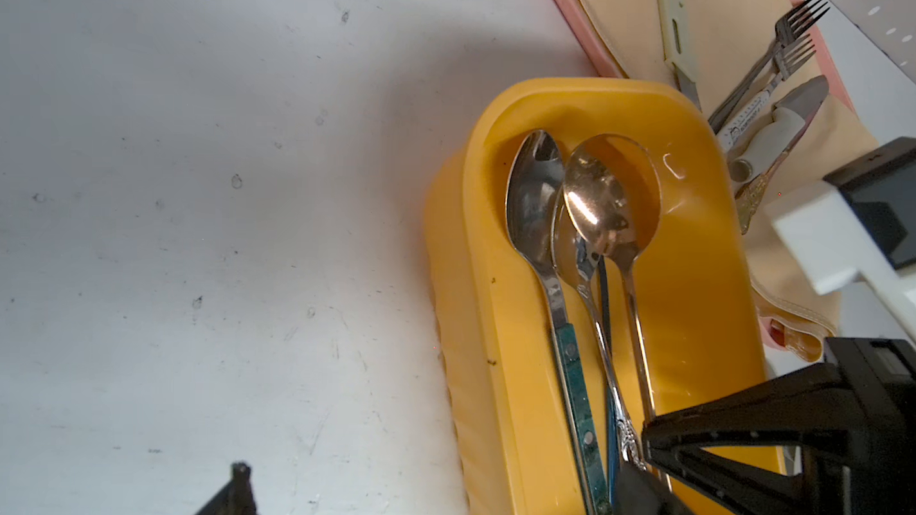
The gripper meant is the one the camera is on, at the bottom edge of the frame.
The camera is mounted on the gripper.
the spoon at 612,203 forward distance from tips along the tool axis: 151 mm
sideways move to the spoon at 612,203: 93 mm right
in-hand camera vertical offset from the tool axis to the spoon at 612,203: 3 mm up
